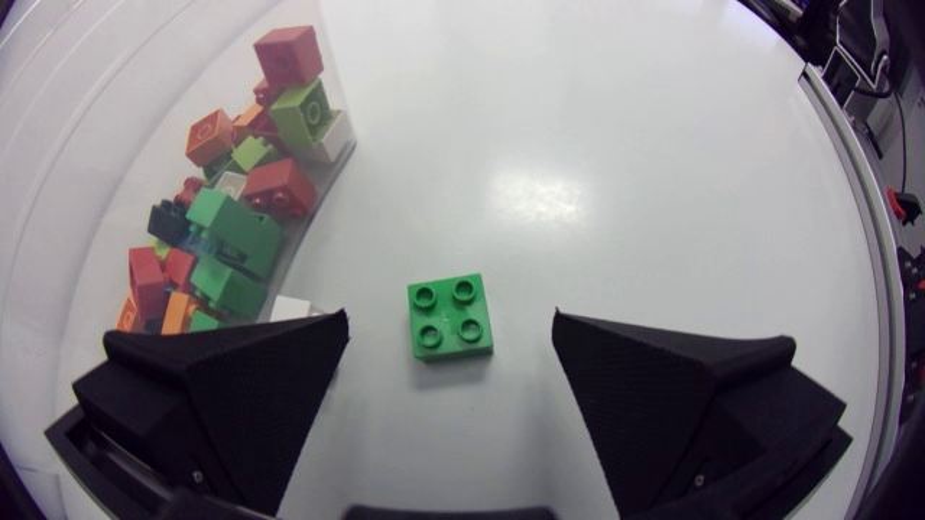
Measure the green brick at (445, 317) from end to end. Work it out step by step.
Physical size ≈ 3.1 cm
Opposite edges: (410, 322), (488, 313)
Size in pixels = sqrt((488 - 410)^2 + (322 - 313)^2) = 79 px
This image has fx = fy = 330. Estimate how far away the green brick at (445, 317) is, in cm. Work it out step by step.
Distance from the camera = focal length * physical size / size in pixels = 330 * 3.1 / 79 = 12.9 cm
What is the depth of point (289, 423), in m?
0.065
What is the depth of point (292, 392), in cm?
6.8
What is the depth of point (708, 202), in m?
0.152
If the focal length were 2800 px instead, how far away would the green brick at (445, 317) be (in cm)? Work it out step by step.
Distance from the camera = focal length * physical size / size in pixels = 2800 * 3.1 / 79 = 109.9 cm
